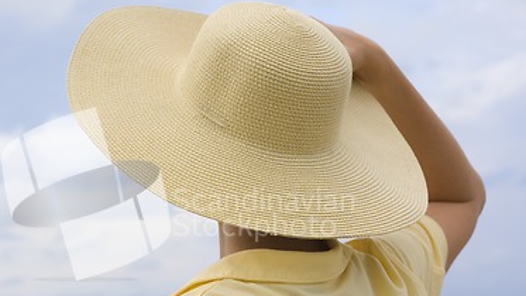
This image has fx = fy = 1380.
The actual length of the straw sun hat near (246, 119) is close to 0.42 m.
